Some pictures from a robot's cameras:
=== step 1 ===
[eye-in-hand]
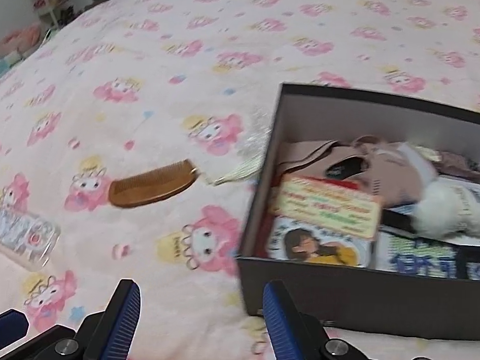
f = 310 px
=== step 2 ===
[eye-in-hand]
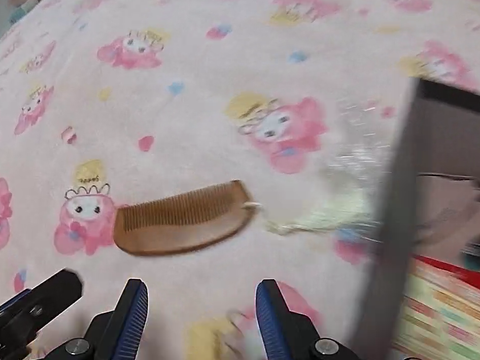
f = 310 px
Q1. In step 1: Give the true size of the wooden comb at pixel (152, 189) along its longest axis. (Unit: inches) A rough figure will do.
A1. At full length, the wooden comb at pixel (152, 189) measures close to 5 inches.

